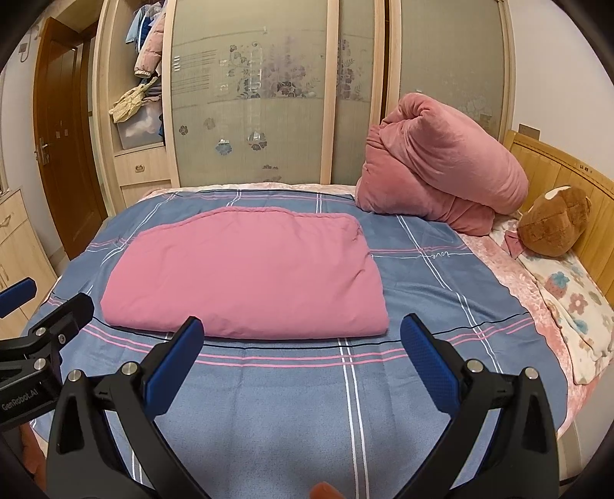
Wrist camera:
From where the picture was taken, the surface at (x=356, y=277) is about 18 inches away.
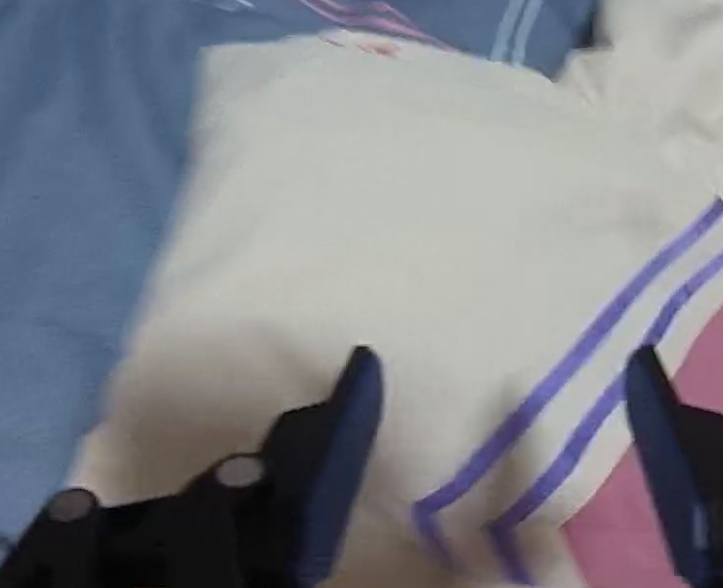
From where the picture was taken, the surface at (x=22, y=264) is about 9 inches away.
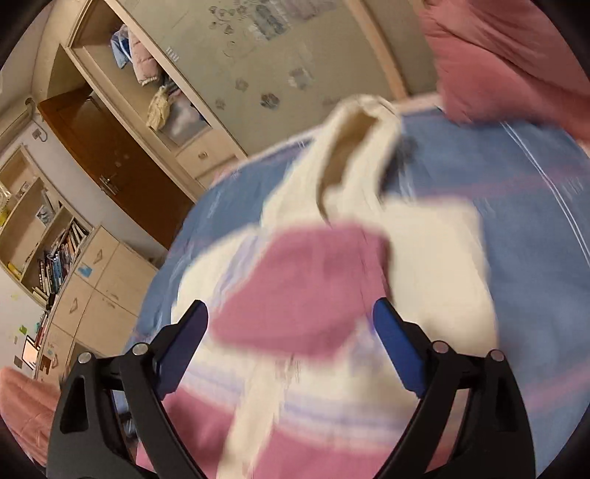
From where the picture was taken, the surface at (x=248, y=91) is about 31 inches away.
